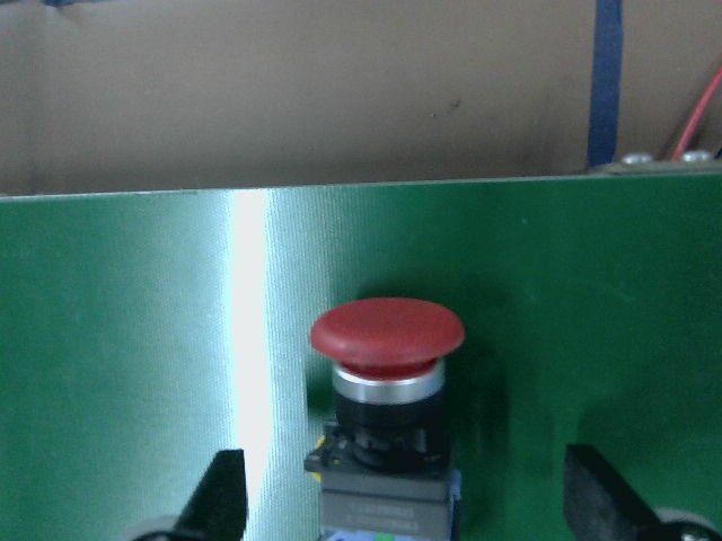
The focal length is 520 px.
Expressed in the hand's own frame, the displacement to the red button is 7 mm to the left, 44 mm up and 27 mm back.
